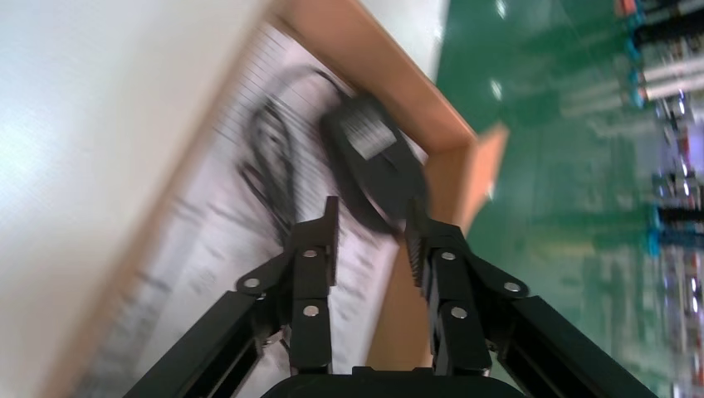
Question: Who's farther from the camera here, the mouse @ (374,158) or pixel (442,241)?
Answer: The mouse @ (374,158) is further.

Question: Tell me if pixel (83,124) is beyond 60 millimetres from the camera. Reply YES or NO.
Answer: YES

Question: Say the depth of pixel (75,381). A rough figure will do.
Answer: Approximately 141 millimetres.

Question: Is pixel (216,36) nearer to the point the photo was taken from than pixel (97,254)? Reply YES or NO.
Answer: NO

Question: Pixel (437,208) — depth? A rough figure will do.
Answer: About 261 millimetres from the camera.

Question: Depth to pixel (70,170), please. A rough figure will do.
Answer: Around 147 millimetres.

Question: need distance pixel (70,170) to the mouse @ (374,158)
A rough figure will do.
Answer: They're about 151 millimetres apart.

